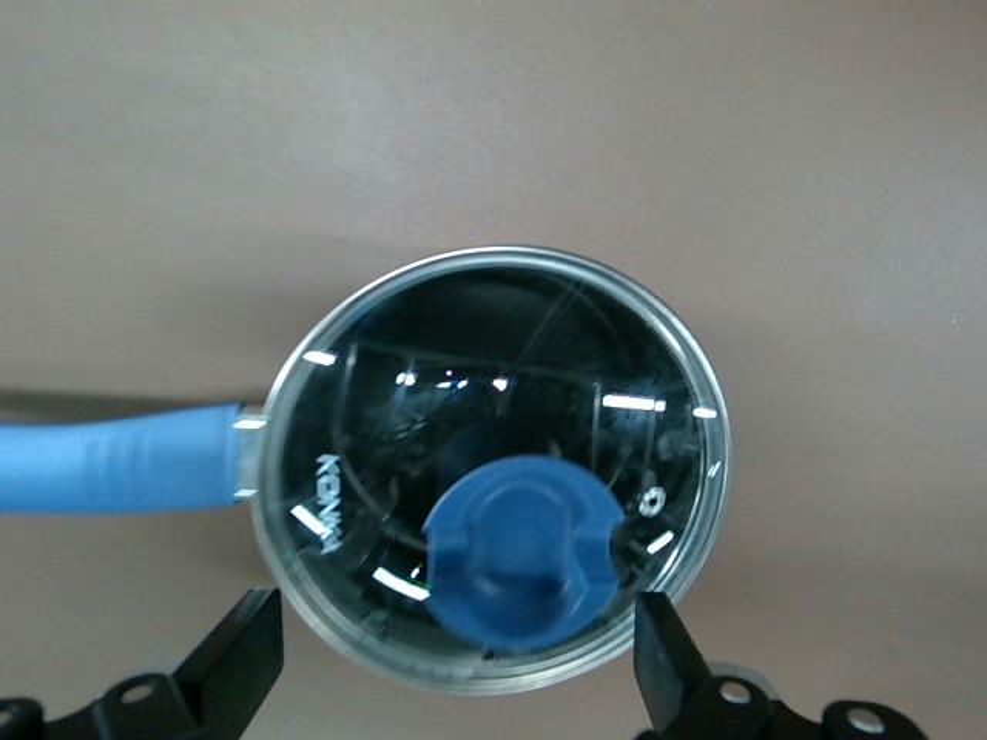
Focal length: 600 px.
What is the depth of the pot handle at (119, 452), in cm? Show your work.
Physical size ~ 3.1 cm
Endpoints: (117, 420), (124, 510)
Apparent size = sqrt((124 - 117)**2 + (510 - 420)**2) = 90 px
Depth = focal length * physical size / apparent size = 600 * 3.1 / 90 = 20.7 cm
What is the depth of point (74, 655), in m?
0.304
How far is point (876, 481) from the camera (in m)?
0.338
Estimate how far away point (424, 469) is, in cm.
21.1
